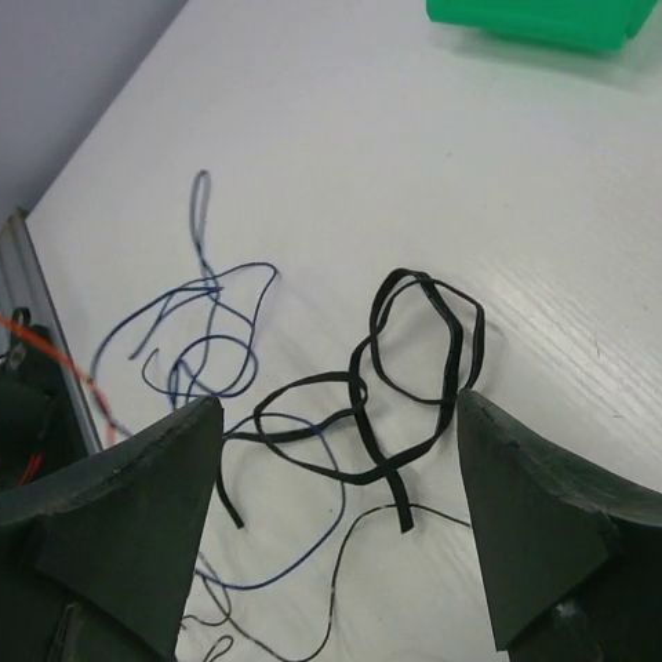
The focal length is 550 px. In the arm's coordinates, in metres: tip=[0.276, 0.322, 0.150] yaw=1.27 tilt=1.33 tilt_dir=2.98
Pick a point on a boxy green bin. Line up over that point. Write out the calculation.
Boxy green bin: pixel (577, 24)
Spot straight below the gripper: (485, 473)
Error right in the picture ≈ 0.081 m
Error up in the picture ≈ 0.191 m
Picture right, in the arm's axes = (cos(yaw), sin(yaw)) = (cos(1.27), sin(1.27)) = (0.296, 0.955)
Picture up, in the arm's axes = (-sin(yaw), cos(yaw)) = (-0.955, 0.296)
Move = error right × picture right + error up × picture up = 0.081 × (0.296, 0.955) + 0.191 × (-0.955, 0.296) = (-0.158, 0.134) m
Goal = tip + move = (0.276, 0.322) + (-0.158, 0.134) = (0.118, 0.456) m
Length of the move = √((-0.158)² + 0.134²) = 0.207 m
Lined up before moving (within 0.02 m)? 0.207 ≥ 0.02, so no
